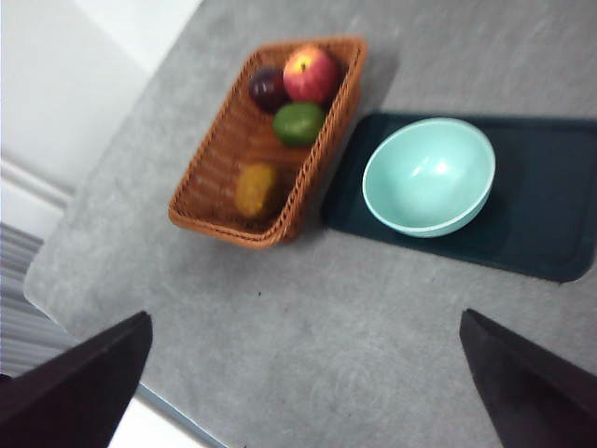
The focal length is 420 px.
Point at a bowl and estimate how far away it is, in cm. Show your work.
Pixel: (427, 177)
Opposite edges: (371, 156), (488, 195)
Size in pixels = sqrt((488 - 371)**2 + (195 - 156)**2) = 123 px
Real size ~ 12.0 cm
Depth = focal length * real size / size in pixels = 420 * 12.0 / 123 = 41.0 cm
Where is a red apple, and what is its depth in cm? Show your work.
Pixel: (312, 74)
Opposite edges: (307, 101), (316, 47)
Size in pixels = sqrt((316 - 307)**2 + (101 - 47)**2) = 55 px
Real size ~ 6.6 cm
Depth = focal length * real size / size in pixels = 420 * 6.6 / 55 = 50.4 cm
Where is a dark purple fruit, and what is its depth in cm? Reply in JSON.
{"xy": [268, 93], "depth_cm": 54.4}
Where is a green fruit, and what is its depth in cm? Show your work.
Pixel: (297, 123)
Opposite edges: (298, 102), (298, 146)
Size in pixels = 146 - 102 = 44 px
Real size ~ 5.2 cm
Depth = focal length * real size / size in pixels = 420 * 5.2 / 44 = 49.6 cm
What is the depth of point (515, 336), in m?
0.103
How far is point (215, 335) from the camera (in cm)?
49.1
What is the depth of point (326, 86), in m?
0.505
